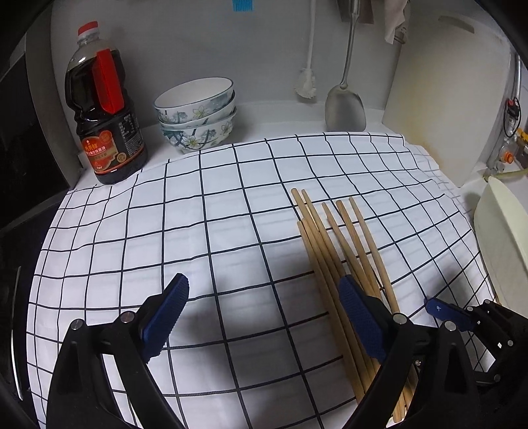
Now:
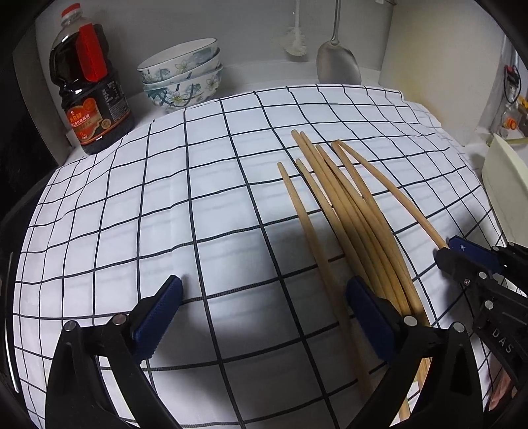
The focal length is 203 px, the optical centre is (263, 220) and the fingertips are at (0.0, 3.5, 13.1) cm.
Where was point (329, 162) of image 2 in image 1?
[331, 221]
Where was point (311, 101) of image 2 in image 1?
[318, 152]
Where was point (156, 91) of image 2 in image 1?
[172, 132]
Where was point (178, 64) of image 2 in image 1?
[195, 109]
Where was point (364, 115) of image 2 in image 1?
[366, 166]
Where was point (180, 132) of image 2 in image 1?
[196, 179]
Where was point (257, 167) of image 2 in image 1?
[268, 226]
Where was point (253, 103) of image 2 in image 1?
[265, 153]
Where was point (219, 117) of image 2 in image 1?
[233, 167]
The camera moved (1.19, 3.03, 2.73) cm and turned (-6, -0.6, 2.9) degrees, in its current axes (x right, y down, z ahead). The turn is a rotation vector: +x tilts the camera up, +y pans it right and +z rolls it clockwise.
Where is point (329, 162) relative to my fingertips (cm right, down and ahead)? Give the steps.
In image 1: (331, 221)
Lens distortion: too large to triangulate
Estimated depth ≈ 17.4 cm
Right of the camera ≈ 6.0 cm
Down from the camera ≈ -5.3 cm
Offset = (right, down, depth) - fingertips = (6.0, -5.3, 17.4) - (0.0, 3.5, 13.1) = (6.0, -8.8, 4.3) cm
Would the fingertips close on that exact spot? no
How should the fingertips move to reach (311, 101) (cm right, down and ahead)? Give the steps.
In image 1: (318, 152)
Lens distortion: too large to triangulate
Estimated depth ≈ 23.3 cm
Right of the camera ≈ 6.4 cm
Down from the camera ≈ -16.1 cm
Offset = (right, down, depth) - fingertips = (6.4, -16.1, 23.3) - (0.0, 3.5, 13.1) = (6.4, -19.6, 10.2) cm
Would the fingertips close on that exact spot? no
